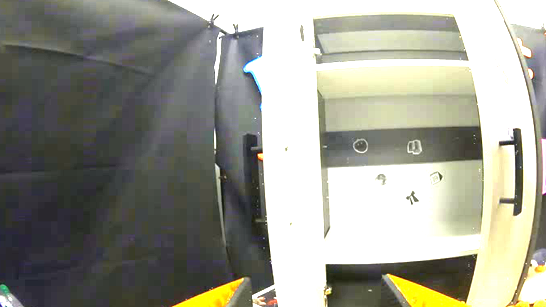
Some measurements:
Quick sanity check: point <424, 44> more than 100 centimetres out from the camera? No.
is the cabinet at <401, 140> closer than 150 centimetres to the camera Yes.
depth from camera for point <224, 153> 114.5 centimetres.
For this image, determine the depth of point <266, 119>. 25.9 centimetres.
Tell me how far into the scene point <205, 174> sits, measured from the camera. 108.8 centimetres.
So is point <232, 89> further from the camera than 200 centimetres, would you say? No.
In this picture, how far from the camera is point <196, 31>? 99.4 centimetres.
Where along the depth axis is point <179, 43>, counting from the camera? 91.9 centimetres.
